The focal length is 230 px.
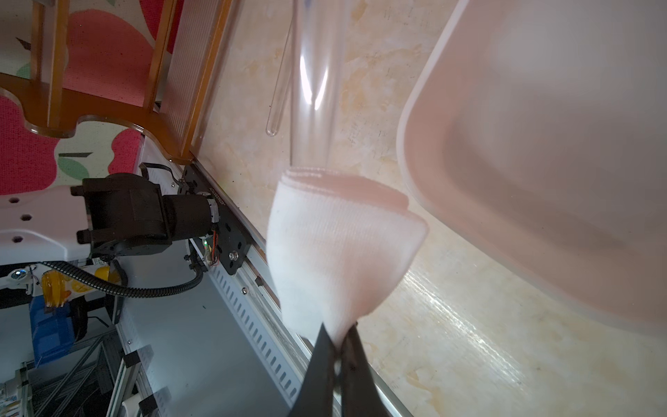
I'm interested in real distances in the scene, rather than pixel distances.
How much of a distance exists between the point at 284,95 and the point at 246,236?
185 millimetres

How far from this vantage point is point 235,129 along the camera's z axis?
345mm

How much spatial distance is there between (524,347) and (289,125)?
0.29m

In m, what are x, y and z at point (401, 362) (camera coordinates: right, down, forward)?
(0.063, 0.142, 0.221)

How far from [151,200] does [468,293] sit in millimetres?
349

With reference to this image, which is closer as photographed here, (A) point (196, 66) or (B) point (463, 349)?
(B) point (463, 349)

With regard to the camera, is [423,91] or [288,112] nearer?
[423,91]

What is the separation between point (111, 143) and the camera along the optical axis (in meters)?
0.50

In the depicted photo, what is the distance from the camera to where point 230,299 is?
362mm

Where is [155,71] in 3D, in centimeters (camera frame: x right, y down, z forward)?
(-34.5, -23.4, 44.8)

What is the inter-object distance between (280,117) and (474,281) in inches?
10.41

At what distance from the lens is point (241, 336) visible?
0.35m

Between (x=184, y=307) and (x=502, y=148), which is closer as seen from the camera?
(x=502, y=148)

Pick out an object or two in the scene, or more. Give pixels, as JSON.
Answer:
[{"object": "white cloth", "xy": [339, 245]}]

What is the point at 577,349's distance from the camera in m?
0.16

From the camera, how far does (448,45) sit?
13.6 centimetres

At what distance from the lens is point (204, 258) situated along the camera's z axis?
0.37 metres

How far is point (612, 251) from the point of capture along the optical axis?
0.469 feet
